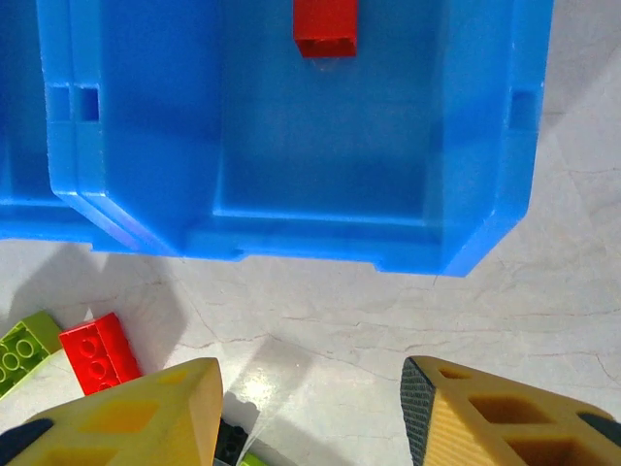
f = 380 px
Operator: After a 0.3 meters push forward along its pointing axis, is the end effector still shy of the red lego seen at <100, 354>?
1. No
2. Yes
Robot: 1
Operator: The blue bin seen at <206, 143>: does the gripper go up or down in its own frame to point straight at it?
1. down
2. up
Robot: 2
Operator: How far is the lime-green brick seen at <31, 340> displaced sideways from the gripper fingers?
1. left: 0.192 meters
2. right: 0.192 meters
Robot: 1
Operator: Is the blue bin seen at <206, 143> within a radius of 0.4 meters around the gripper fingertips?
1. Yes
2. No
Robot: 1
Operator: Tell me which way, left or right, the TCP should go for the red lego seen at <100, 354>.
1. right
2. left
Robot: 2
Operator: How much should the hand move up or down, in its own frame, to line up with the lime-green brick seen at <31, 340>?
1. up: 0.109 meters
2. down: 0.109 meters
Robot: 2
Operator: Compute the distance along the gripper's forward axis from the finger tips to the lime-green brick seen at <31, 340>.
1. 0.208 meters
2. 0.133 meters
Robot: 2
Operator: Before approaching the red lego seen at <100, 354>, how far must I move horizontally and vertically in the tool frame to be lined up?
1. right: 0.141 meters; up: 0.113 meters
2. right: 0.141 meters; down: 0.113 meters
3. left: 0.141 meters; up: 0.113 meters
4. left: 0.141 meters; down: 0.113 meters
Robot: 4
